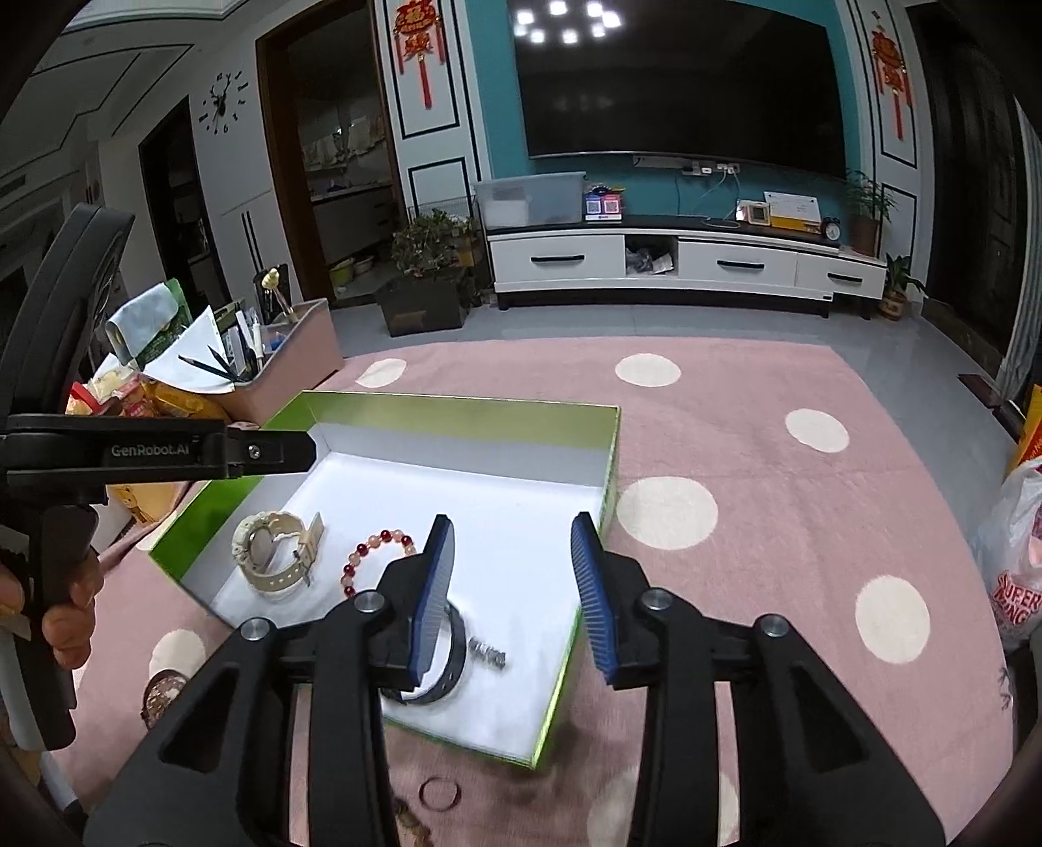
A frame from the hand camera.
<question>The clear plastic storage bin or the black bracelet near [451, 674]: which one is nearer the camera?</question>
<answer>the black bracelet</answer>
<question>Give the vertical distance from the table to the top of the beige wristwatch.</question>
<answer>~4.3 cm</answer>
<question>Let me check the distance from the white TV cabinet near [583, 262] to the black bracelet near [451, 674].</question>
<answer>~172.3 cm</answer>
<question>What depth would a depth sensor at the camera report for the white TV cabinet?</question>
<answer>~164.4 cm</answer>
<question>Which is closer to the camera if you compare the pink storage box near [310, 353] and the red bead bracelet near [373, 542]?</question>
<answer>the red bead bracelet</answer>
